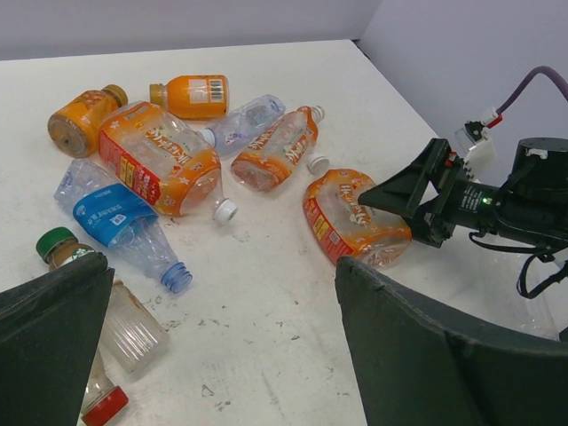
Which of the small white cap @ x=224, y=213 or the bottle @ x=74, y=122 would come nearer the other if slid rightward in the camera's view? the bottle
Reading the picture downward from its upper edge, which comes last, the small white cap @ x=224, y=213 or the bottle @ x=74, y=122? the small white cap
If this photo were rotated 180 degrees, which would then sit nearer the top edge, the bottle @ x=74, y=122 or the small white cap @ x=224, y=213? the small white cap
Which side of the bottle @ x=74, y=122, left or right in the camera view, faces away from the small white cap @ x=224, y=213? left
